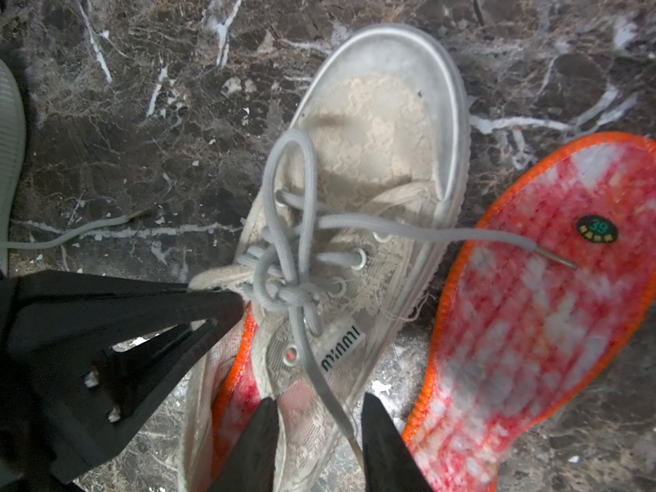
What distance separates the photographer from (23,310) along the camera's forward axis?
8.8cm

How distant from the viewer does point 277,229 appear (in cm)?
11.2

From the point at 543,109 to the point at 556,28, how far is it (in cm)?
4.0

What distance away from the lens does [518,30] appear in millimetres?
160

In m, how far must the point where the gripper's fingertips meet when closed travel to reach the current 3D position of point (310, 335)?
0.03

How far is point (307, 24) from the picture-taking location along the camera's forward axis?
19.0cm

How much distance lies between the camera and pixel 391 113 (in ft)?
0.42

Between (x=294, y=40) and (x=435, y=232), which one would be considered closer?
(x=435, y=232)

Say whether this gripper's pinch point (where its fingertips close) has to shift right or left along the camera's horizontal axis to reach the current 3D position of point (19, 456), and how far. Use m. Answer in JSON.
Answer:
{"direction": "left", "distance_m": 0.078}

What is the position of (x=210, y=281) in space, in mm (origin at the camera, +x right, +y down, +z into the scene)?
(-55, 16, 125)

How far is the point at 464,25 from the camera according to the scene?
6.56 inches

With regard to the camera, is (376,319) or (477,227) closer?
(376,319)

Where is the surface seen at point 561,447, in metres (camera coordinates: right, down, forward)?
(0.120, 0.097, 0.145)

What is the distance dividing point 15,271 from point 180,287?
266 millimetres

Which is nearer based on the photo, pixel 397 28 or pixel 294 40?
pixel 397 28

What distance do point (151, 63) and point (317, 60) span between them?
144 millimetres

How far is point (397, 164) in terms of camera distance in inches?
5.12

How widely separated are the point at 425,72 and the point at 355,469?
0.20m

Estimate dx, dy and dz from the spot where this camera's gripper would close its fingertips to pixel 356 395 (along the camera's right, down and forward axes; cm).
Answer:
(1.7, 1.3, 3.6)

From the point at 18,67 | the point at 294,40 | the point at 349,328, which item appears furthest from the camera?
the point at 18,67

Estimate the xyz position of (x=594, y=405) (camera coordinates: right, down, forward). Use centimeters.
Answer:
(13.4, 7.5, 14.3)

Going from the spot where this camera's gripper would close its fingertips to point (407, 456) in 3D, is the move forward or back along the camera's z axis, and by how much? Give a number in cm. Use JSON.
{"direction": "back", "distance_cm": 2.6}

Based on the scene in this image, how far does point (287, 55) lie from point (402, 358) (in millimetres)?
202

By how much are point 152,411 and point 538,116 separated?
0.24 meters

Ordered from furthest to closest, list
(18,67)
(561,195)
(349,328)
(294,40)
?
(18,67)
(294,40)
(561,195)
(349,328)

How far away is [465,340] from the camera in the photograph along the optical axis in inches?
5.60

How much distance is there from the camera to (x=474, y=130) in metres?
0.16
